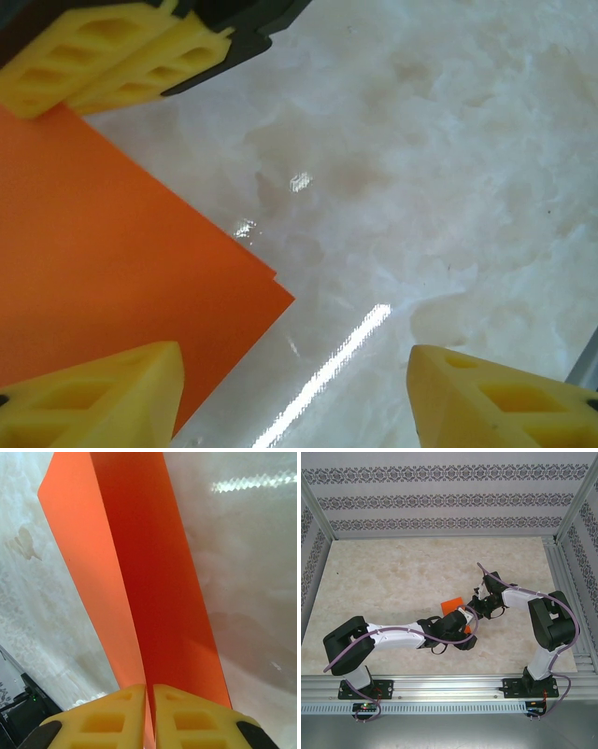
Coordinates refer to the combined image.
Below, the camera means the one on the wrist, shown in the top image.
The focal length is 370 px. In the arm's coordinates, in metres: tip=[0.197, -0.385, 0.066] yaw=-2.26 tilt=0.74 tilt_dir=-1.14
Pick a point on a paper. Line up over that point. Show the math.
Paper: at (112, 242)
Going straight down, the gripper lands at: (247, 340)
Error right in the image ≈ -0.051 m
Error up in the image ≈ 0.035 m
Image right, in the arm's axes = (cos(yaw), sin(yaw)) = (cos(-2.26), sin(-2.26)) = (-0.636, -0.772)
Image up, in the arm's axes = (-sin(yaw), cos(yaw)) = (0.772, -0.636)
Move = error right × image right + error up × image up = -0.051 × (-0.636, -0.772) + 0.035 × (0.772, -0.636) = (0.059, 0.017) m
New position = tip + move = (0.197, -0.385) + (0.059, 0.017) = (0.256, -0.368) m
Distance to move = √(0.059² + 0.017²) = 0.061 m
Lined up before moving (within 0.02 m)? 0.061 ≥ 0.02, so no
